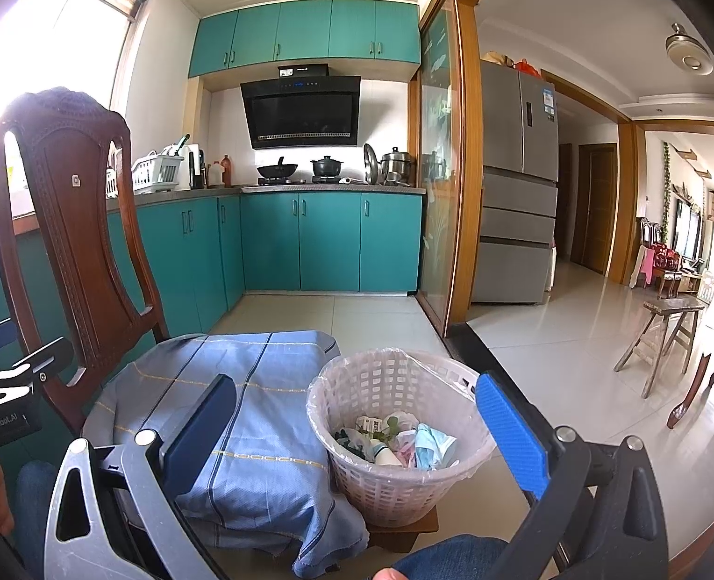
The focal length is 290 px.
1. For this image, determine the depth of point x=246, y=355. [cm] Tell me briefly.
Along the camera's viewing axis, point x=246, y=355 is 56.7 cm out.
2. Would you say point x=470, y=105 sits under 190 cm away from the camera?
Yes
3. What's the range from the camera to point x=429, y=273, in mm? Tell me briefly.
In this image, the depth of point x=429, y=273 is roughly 1857 mm.
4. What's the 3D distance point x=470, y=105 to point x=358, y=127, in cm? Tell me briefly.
Going straight from point x=470, y=105 to point x=358, y=127 covers 110.9 cm.
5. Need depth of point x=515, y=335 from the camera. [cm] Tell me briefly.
In this image, the depth of point x=515, y=335 is roughly 158.8 cm.
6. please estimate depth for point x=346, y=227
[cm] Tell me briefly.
The estimated depth of point x=346, y=227 from the camera is 195.2 cm.
